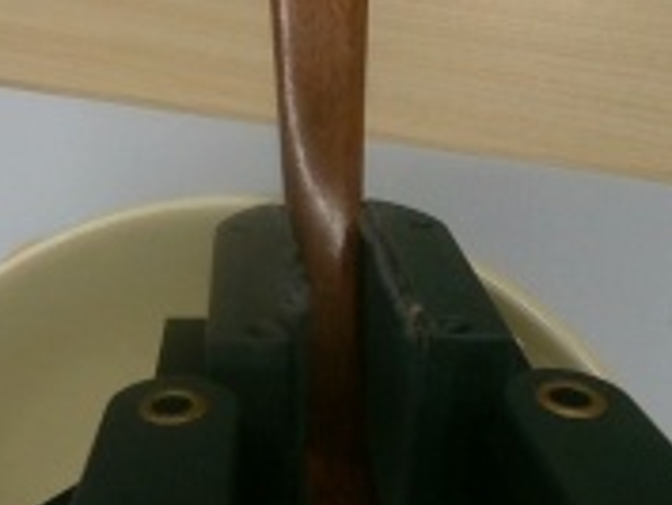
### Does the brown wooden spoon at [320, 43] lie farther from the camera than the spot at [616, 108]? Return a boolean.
false

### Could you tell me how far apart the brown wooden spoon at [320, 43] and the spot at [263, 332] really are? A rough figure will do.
Somewhere around 3cm.

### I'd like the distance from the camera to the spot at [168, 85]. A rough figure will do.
The depth is 24cm.

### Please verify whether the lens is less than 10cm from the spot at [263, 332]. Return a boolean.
true

